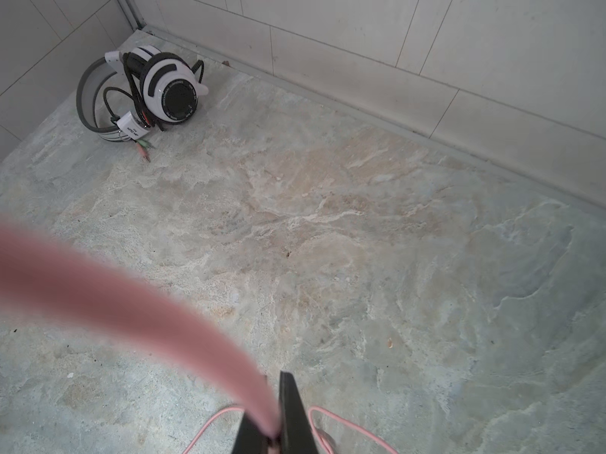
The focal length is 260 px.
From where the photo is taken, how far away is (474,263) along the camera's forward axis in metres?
0.387

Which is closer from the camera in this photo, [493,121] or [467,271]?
[467,271]

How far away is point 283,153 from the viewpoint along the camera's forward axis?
459 millimetres

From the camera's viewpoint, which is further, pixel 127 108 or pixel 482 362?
pixel 127 108

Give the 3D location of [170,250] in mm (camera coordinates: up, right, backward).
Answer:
(-36, -214, -385)

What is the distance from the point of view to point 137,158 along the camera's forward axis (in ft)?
1.492

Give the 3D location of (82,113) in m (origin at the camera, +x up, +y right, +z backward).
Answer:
(0.201, -0.416, -0.449)

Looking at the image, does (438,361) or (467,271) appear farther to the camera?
(467,271)

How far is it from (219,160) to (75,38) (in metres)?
0.468

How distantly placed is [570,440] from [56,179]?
83.3 cm

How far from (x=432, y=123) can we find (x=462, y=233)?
187 millimetres

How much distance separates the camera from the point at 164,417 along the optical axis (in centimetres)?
29.8

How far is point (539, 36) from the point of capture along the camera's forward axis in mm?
339

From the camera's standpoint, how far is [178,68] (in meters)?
0.419

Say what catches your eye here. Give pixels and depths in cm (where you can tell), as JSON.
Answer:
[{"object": "pink cable", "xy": [100, 290]}, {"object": "white-and-black headset", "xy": [167, 90], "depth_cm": 41.1}]

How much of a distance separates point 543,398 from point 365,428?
0.696 feet

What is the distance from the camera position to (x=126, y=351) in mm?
326

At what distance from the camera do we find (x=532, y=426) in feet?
1.025
